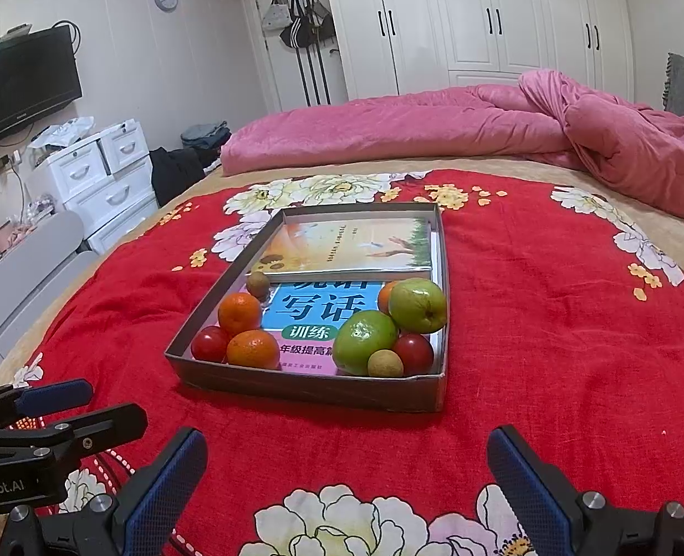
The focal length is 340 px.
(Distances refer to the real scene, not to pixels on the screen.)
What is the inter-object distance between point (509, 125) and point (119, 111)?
80.62 inches

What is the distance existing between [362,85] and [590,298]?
2.653 meters

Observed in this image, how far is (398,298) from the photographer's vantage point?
0.784 feet

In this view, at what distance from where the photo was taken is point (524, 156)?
709 mm

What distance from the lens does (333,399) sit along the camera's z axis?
224mm

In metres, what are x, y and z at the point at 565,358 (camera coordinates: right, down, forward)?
(0.175, 0.056, 0.218)

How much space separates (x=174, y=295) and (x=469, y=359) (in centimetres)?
35.3

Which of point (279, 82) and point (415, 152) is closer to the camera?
point (415, 152)

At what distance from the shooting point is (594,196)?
0.450 metres

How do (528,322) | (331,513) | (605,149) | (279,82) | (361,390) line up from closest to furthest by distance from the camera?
(331,513)
(361,390)
(528,322)
(605,149)
(279,82)

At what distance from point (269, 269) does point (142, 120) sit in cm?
210.6

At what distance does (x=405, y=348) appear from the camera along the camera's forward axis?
0.733 ft

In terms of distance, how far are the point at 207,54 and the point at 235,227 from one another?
269.5cm

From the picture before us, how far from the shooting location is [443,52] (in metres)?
2.084

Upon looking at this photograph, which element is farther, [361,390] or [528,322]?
[528,322]

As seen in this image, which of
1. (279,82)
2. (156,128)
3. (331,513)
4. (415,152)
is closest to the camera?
(331,513)

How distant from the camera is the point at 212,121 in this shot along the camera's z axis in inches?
96.47

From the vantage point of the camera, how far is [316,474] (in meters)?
0.186

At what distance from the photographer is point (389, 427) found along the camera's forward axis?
8.18 inches

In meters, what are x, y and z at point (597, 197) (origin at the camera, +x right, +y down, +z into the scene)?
(0.416, -0.152, 0.437)

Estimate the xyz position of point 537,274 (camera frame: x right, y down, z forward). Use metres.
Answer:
(0.200, -0.010, 0.308)

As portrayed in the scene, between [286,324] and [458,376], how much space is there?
0.160 meters

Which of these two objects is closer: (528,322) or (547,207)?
(528,322)
